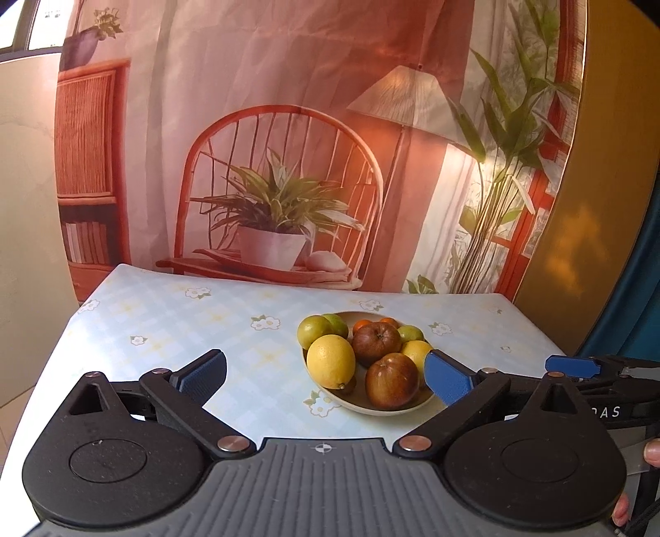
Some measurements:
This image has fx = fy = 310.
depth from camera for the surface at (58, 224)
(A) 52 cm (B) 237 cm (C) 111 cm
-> A
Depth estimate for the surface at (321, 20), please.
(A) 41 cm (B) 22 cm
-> A
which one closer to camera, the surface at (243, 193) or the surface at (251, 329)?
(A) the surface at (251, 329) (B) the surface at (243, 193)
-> A
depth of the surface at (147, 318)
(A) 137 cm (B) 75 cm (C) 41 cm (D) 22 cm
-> C
